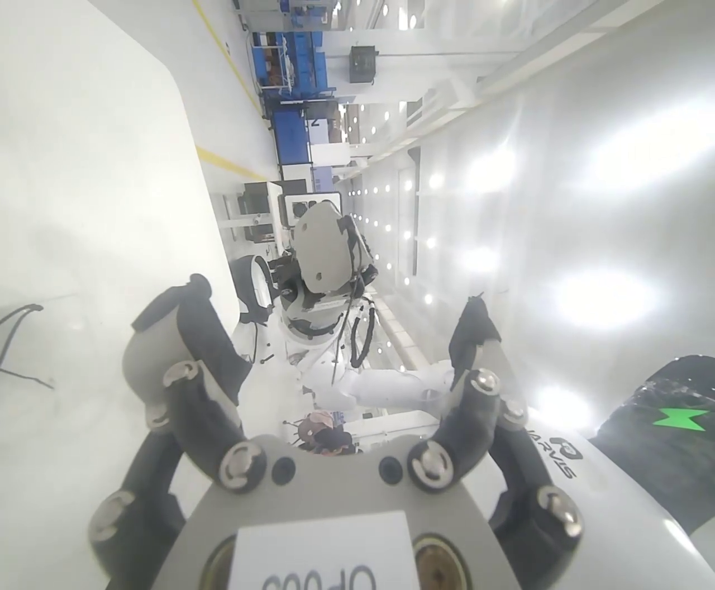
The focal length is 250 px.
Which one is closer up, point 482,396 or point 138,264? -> point 482,396
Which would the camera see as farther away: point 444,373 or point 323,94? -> point 323,94
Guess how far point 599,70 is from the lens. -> 2.303m
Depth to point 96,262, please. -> 0.275m
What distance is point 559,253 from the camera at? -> 2.697m
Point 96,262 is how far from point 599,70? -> 3.898m
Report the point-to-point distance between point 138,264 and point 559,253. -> 3.546m
